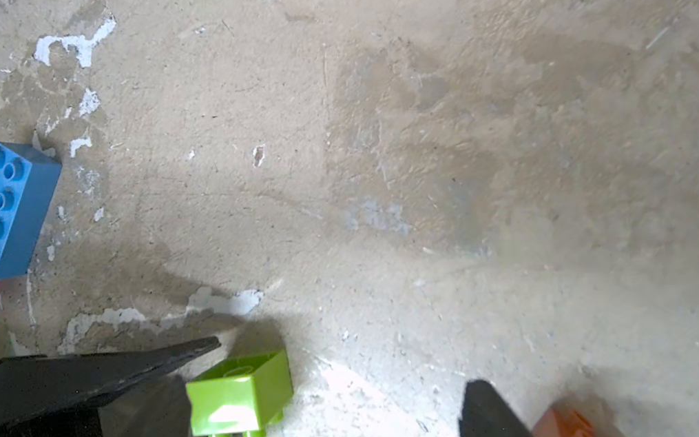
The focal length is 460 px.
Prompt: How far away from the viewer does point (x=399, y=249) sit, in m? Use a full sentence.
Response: The camera sees point (x=399, y=249) at a depth of 0.201 m.

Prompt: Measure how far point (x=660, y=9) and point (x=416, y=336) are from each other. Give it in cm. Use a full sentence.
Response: Point (x=660, y=9) and point (x=416, y=336) sit about 14.8 cm from each other.

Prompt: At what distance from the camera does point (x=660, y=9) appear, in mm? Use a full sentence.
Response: In this image, the depth of point (x=660, y=9) is roughly 170 mm.

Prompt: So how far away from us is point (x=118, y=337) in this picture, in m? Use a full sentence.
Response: Looking through the camera, point (x=118, y=337) is about 0.244 m away.

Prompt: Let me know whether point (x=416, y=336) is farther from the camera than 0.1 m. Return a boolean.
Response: true

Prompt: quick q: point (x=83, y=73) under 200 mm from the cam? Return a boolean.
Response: false

